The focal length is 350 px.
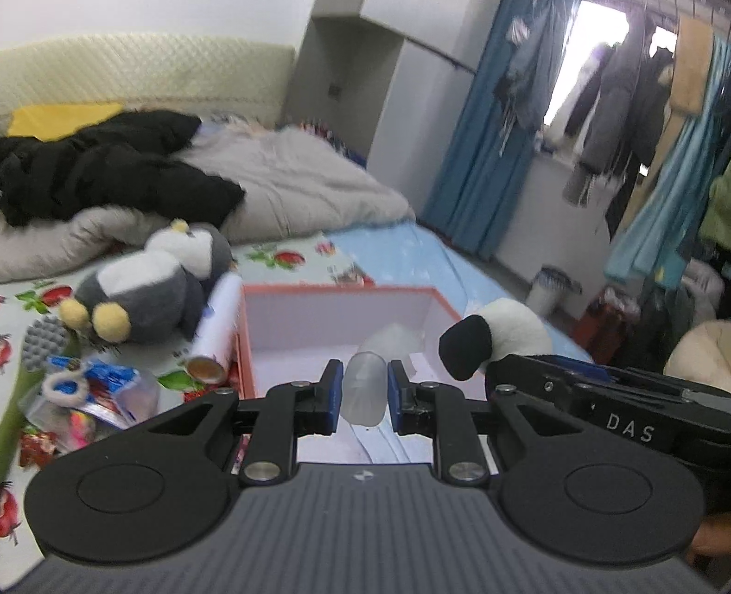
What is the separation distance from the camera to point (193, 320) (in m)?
0.47

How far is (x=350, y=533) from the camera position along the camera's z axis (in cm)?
4.6

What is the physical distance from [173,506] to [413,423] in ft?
0.24

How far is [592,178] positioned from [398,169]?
49.60 inches

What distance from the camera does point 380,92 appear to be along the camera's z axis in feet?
5.93

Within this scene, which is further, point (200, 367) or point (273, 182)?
point (273, 182)

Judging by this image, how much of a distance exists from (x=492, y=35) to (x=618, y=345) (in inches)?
85.92

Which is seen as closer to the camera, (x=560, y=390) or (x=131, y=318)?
(x=560, y=390)

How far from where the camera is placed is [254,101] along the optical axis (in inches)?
67.28

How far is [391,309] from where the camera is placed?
0.55m

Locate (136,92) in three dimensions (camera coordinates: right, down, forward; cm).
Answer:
(-118.2, -104.2, 125.8)

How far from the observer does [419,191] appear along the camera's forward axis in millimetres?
2498

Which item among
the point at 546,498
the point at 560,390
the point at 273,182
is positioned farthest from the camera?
the point at 273,182

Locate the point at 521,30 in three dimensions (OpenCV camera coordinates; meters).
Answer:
(0.907, -1.539, 1.409)

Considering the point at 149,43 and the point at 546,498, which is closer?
the point at 546,498

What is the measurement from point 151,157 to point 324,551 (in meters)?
0.74

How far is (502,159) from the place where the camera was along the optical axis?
2.08m

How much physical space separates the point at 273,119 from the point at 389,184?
885mm

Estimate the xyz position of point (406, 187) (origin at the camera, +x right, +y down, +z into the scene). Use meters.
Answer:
(0.291, -0.784, 2.384)

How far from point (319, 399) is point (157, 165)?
66.0 centimetres

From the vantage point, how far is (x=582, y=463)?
55mm

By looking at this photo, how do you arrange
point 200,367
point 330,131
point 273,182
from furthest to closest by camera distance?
point 330,131, point 273,182, point 200,367

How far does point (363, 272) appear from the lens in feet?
2.55
